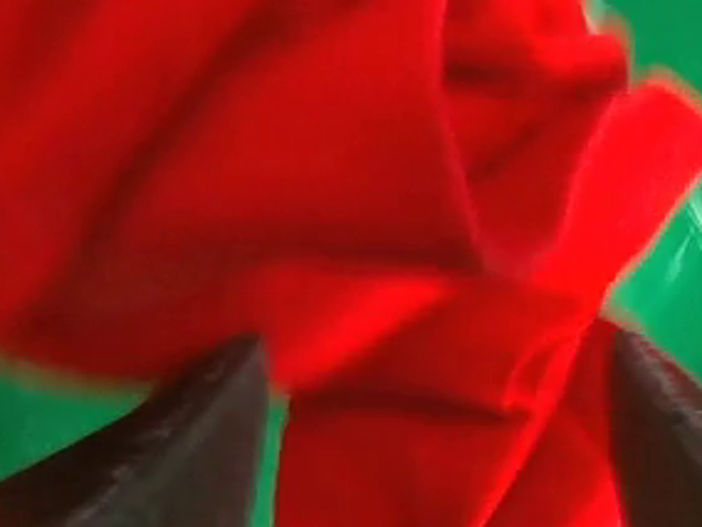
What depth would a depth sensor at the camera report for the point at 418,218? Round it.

Approx. 6 inches

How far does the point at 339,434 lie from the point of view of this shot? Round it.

Approx. 6 inches

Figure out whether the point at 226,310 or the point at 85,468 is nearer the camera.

The point at 85,468

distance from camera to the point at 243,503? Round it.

Approx. 5 inches

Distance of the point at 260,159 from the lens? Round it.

Approx. 6 inches

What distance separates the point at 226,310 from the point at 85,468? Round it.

Approx. 2 inches

